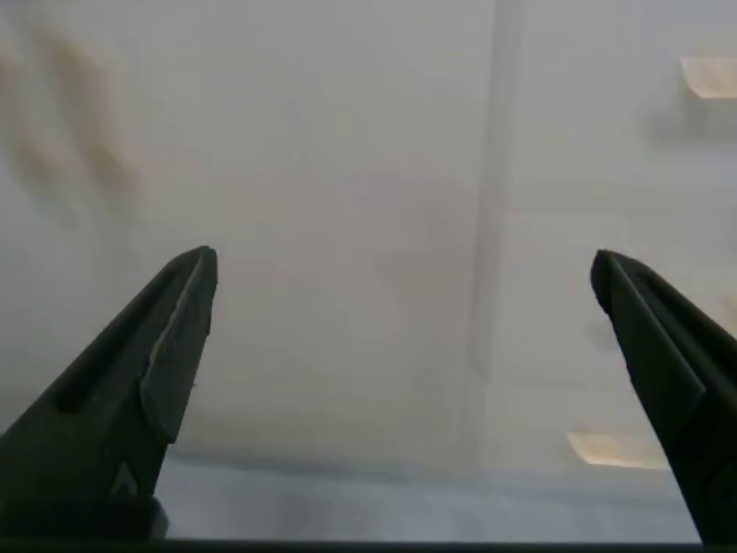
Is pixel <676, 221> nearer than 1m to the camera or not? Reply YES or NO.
YES
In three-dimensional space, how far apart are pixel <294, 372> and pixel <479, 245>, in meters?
about 0.284m
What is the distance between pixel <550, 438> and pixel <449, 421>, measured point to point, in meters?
about 0.129m
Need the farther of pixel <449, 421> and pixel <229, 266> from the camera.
pixel <449, 421>
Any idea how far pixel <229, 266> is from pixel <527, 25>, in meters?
about 0.352m
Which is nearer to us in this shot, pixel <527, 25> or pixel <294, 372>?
pixel <527, 25>
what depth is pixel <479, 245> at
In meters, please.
about 0.469m
